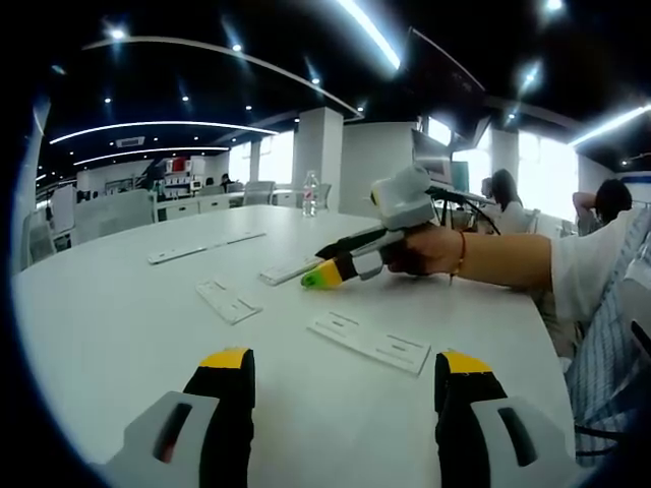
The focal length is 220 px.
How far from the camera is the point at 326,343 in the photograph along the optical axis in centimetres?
17.2

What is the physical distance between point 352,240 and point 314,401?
24.1cm

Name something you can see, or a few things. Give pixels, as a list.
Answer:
- round white bench [121,315]

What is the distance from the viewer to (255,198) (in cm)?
240.4

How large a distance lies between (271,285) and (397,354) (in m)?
0.18

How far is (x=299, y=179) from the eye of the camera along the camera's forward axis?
14.309 feet

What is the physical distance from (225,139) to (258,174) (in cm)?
178.4

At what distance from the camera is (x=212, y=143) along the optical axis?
5.43 metres

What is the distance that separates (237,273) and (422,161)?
2.670 ft

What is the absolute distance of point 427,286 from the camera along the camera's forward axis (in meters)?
0.29

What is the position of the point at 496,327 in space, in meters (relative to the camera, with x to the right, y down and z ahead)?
(0.175, 0.085, 0.183)

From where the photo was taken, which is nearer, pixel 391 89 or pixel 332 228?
pixel 332 228

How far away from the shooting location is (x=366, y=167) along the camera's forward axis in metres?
4.81

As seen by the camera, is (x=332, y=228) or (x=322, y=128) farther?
(x=322, y=128)

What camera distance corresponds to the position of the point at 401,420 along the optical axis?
0.10 meters

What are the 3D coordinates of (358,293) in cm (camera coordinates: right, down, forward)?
(2.2, 5.1, 26.0)

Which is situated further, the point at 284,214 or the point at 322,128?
the point at 322,128

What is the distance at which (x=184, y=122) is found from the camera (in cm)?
319.3
